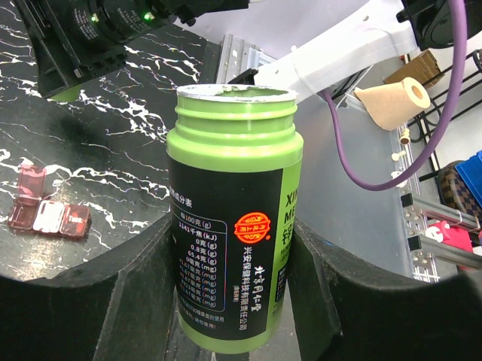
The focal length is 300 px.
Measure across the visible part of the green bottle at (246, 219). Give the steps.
Physical span ≈ 4.4 cm
Endpoints: (172, 219), (294, 219)
Apparent span = 294 − 172 = 122 px
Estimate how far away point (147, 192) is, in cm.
45.0
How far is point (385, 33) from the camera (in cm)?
31.5
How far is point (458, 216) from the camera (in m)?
0.752
